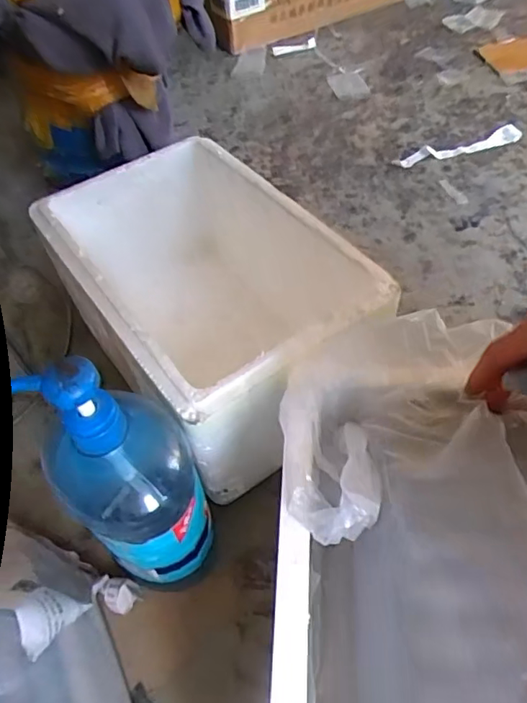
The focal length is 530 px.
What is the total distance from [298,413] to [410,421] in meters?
0.076

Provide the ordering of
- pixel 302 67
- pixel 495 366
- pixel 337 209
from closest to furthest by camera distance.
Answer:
1. pixel 495 366
2. pixel 337 209
3. pixel 302 67

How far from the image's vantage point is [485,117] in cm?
92.8

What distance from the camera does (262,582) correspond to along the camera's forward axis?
47.4 centimetres

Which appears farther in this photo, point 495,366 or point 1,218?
point 1,218

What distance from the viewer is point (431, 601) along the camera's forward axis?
0.290 meters

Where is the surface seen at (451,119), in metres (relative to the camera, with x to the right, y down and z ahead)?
(0.329, -0.404, 0.922)

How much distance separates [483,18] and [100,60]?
0.979m

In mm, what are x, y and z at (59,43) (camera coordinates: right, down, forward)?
(-222, -335, 575)

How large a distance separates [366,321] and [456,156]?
563mm

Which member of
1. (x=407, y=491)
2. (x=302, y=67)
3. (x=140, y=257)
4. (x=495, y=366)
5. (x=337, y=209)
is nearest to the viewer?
(x=407, y=491)

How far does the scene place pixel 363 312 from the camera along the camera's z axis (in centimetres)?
43.6

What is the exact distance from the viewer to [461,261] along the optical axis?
71.7cm

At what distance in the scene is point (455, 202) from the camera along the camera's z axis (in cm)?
78.5

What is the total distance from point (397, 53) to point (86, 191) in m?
0.820

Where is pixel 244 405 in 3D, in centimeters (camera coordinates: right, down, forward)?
(-1.5, 4.1, 40.3)

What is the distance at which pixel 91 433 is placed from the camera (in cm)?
32.1

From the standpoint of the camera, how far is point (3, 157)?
0.931 m

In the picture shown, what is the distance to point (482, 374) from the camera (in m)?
0.363

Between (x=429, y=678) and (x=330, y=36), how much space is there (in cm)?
115.6

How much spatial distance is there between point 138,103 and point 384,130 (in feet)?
1.429

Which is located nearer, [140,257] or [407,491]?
[407,491]

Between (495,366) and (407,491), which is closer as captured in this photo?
(407,491)
